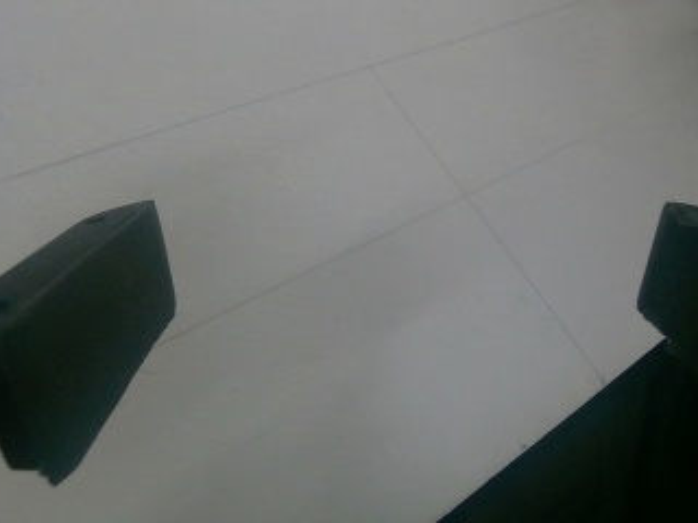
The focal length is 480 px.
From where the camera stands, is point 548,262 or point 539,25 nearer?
point 548,262

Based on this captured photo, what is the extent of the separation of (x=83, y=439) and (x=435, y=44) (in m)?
0.273

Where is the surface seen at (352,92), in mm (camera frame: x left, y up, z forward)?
(-2, 89, 250)

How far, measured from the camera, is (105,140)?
21.4cm

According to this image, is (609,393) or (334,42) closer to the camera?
(609,393)

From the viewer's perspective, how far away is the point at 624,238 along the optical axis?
0.780ft

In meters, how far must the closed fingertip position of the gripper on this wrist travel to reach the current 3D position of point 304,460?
0.102

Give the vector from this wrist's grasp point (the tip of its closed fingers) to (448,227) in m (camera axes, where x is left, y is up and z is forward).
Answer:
(-0.037, 0.012, 0.116)

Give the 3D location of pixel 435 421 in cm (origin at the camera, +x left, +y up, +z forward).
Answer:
(-3.4, -6.3, 18.4)

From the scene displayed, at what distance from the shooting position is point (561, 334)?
209 millimetres

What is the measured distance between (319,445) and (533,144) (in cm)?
19.1

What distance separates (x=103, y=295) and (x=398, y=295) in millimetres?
144

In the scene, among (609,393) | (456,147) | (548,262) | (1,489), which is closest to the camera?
(1,489)

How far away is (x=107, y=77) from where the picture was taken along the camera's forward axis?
0.229 m

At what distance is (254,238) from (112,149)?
0.075 metres

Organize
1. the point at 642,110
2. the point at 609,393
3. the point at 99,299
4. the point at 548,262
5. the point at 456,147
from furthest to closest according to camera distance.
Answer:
the point at 642,110
the point at 456,147
the point at 548,262
the point at 609,393
the point at 99,299

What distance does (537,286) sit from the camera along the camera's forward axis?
0.217 meters

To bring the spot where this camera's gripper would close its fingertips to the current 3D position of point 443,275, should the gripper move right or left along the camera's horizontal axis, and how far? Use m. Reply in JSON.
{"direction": "right", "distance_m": 0.032}

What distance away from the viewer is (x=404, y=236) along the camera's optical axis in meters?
0.217

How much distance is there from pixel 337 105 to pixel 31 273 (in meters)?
0.201

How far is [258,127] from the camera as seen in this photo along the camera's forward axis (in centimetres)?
23.1

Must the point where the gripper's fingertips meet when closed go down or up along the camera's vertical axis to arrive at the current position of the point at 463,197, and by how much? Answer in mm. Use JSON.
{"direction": "up", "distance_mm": 27}

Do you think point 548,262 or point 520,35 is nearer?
point 548,262

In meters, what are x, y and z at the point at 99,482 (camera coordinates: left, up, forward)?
(0.081, -0.072, 0.158)

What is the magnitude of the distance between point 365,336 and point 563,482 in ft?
0.318

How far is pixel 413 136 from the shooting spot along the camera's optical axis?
0.799ft

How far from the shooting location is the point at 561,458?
185mm
